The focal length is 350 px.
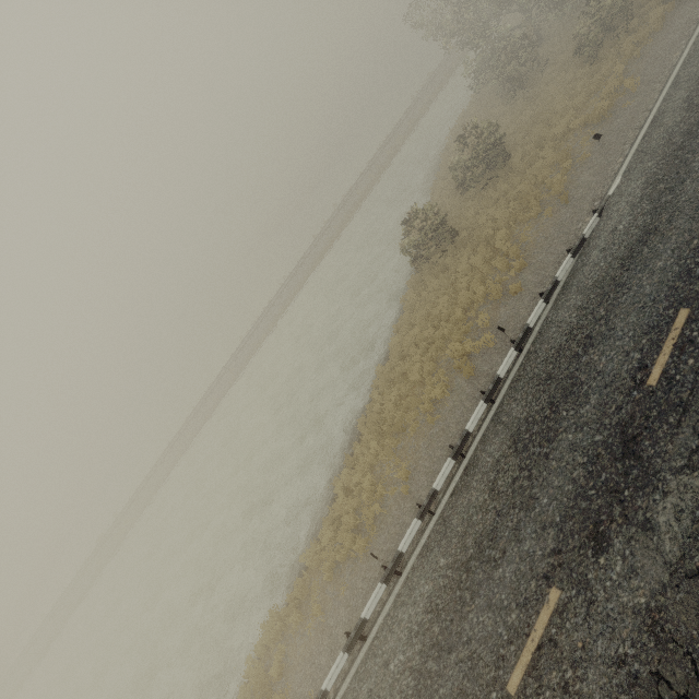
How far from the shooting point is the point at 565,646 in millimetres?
6930

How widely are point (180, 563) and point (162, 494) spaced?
42.3ft

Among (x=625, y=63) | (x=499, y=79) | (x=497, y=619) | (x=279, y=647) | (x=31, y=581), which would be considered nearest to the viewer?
(x=497, y=619)

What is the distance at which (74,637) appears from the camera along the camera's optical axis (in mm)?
30281

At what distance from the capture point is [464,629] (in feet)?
27.4

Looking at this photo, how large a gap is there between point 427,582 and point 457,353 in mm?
7759

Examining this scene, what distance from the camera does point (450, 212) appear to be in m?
20.7

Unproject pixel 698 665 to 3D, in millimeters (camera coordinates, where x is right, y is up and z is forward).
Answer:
(5690, -5156, 5699)

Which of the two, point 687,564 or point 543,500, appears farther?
point 543,500

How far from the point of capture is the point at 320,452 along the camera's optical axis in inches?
712

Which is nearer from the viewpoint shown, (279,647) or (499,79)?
(279,647)

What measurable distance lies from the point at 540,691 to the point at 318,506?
33.6ft

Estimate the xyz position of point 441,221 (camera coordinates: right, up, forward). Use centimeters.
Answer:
(472, 656, 1788)

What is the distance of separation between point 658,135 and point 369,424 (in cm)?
1511

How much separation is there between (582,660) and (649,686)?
3.25 feet

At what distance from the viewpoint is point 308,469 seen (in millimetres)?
18125

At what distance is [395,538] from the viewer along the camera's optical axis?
11.4 metres

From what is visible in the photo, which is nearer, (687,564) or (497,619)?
(687,564)

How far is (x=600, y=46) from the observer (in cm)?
1852

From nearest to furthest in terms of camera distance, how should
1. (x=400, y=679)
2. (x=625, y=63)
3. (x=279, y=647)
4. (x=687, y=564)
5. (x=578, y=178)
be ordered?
1. (x=687, y=564)
2. (x=400, y=679)
3. (x=279, y=647)
4. (x=578, y=178)
5. (x=625, y=63)

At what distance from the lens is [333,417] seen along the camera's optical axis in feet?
62.5

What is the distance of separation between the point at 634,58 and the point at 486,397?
18.7 metres
